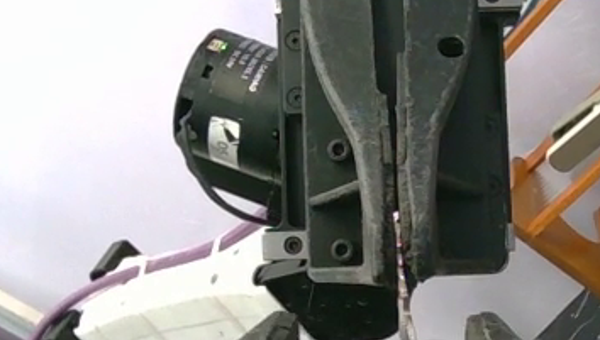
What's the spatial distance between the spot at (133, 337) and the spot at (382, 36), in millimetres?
324 millimetres
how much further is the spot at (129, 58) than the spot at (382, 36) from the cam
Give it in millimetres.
616 millimetres
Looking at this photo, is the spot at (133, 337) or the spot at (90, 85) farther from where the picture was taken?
the spot at (90, 85)
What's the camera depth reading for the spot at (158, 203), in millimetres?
881 millimetres
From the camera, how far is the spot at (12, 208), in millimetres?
909 millimetres
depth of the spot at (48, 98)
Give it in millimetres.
858 millimetres
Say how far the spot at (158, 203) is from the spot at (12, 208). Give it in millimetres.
171 millimetres
